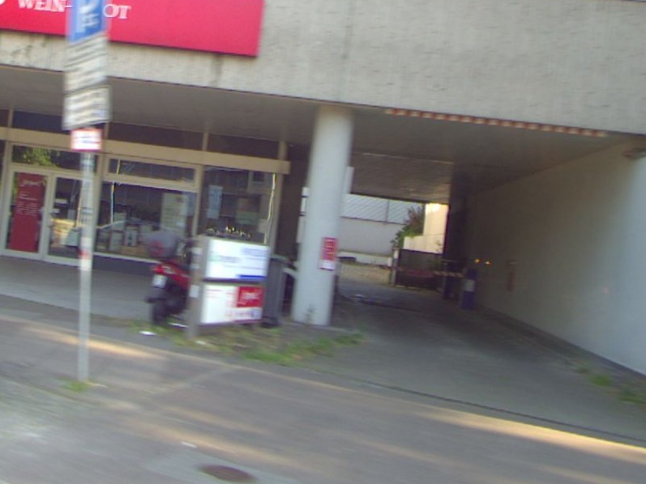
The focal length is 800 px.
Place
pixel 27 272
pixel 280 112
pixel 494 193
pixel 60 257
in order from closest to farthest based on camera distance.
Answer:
1. pixel 280 112
2. pixel 27 272
3. pixel 60 257
4. pixel 494 193

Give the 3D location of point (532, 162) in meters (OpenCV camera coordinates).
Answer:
(4.23, -1.61, 18.12)

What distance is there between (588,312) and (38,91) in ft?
34.8

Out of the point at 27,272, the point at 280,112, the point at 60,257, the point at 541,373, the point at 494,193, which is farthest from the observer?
the point at 494,193

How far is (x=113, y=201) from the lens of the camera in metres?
41.0

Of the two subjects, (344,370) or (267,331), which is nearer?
(344,370)

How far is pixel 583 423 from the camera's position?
29.0 feet

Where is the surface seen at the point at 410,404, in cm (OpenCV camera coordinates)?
(83, 158, 847)

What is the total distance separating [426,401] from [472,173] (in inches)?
526

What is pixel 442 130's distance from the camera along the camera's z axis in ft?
48.3

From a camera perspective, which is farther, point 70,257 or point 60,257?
point 70,257

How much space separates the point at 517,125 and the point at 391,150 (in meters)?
5.07

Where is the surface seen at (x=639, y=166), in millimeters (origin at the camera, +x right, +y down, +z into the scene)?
(4691, -1123, 13613)

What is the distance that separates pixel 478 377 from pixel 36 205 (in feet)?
38.3

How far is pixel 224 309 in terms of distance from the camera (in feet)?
33.6

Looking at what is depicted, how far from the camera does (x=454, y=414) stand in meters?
8.22

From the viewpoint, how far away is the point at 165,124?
17.8m

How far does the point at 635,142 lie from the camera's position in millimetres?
13959

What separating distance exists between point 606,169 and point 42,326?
10200 millimetres

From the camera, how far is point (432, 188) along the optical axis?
26.8 m

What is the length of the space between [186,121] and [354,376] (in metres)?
8.95

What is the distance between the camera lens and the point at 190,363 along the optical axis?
28.2ft

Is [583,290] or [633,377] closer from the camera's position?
[633,377]
